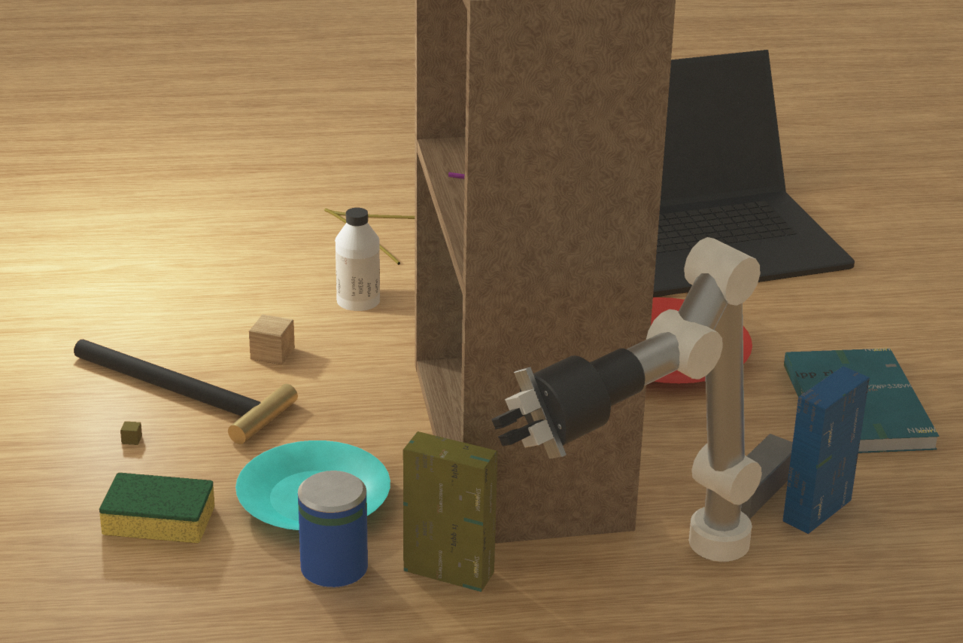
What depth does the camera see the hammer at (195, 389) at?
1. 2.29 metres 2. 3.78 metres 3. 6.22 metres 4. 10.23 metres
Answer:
1.
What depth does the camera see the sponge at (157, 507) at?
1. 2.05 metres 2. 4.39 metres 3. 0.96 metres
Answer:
1.
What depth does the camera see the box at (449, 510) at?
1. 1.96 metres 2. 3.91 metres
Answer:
1.
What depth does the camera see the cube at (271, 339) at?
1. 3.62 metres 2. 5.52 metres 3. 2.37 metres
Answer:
3.
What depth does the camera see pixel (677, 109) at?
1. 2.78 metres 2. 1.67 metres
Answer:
1.
